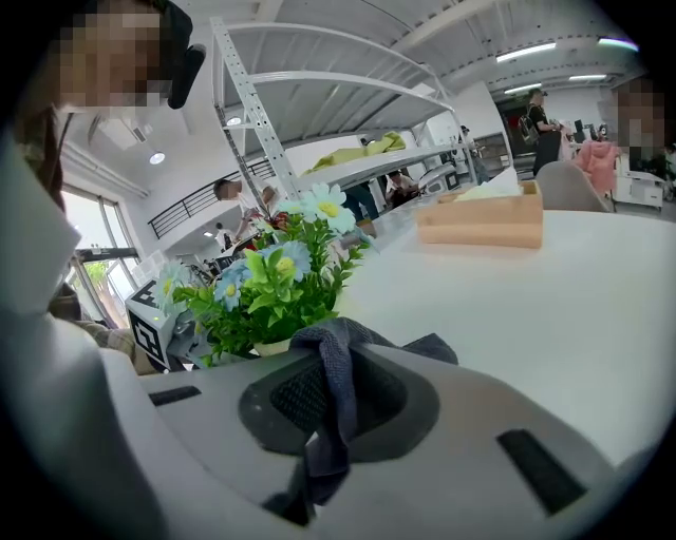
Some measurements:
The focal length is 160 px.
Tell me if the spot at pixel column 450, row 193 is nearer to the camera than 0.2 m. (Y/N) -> N.
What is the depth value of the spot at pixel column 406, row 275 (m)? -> Around 0.270 m.
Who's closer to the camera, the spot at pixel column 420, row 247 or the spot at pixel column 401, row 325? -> The spot at pixel column 401, row 325.
